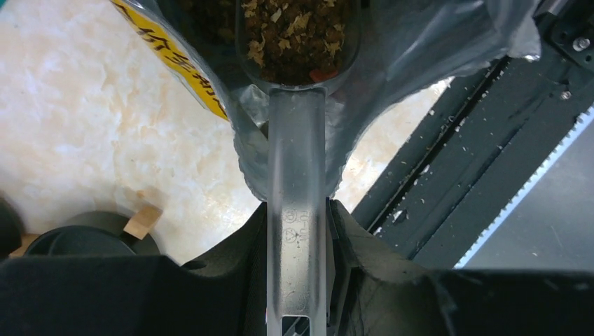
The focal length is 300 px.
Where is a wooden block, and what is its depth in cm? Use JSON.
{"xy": [141, 224], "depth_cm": 31.0}
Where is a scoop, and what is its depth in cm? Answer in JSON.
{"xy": [295, 257], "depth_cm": 11.7}
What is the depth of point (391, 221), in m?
0.375
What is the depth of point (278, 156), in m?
0.125
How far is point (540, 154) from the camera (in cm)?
35.8
